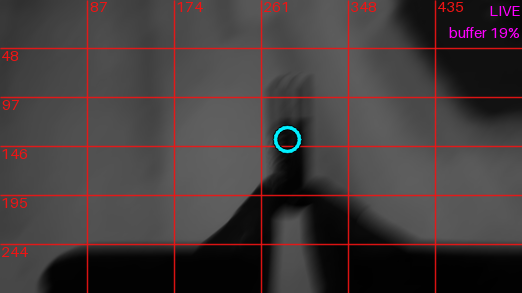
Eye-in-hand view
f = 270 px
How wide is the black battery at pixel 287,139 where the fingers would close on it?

Approximately 0.013 metres

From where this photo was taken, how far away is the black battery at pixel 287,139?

Approximately 0.095 metres

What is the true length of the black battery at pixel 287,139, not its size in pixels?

Approximately 0.047 metres

